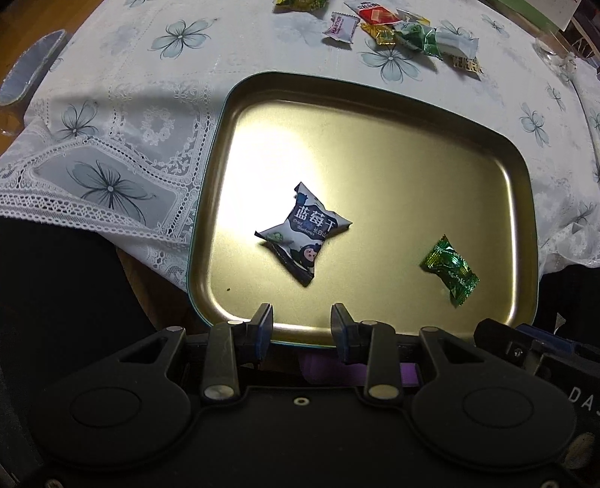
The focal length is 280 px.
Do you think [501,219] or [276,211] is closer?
[276,211]

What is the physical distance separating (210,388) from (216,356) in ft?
0.053

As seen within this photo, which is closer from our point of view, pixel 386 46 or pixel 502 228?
pixel 502 228

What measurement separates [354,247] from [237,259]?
91 millimetres

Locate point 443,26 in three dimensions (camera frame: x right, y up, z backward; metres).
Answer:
(0.218, 0.339, -0.291)

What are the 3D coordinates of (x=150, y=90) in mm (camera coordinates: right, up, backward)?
(-158, 161, -227)

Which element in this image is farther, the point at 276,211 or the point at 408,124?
the point at 408,124

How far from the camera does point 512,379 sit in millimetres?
53

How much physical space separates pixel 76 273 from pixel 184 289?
0.082 meters

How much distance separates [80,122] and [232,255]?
275 millimetres

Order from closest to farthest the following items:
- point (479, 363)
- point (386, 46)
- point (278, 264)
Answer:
point (479, 363), point (278, 264), point (386, 46)

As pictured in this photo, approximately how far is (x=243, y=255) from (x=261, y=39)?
0.238 m

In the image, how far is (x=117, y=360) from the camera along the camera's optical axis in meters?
0.066

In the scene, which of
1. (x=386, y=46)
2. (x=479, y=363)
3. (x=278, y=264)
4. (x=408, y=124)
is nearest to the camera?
(x=479, y=363)

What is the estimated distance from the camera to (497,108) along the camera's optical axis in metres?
0.272

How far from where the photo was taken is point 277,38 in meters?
0.250

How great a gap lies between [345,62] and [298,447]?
0.318 meters

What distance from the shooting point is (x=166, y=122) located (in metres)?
0.255

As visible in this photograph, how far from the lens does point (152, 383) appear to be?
0.188 ft

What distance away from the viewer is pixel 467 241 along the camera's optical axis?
231 mm

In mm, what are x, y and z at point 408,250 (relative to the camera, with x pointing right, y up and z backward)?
(88, -4, -223)

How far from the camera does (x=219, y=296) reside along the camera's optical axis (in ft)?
0.668

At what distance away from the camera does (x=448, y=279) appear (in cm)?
21.6
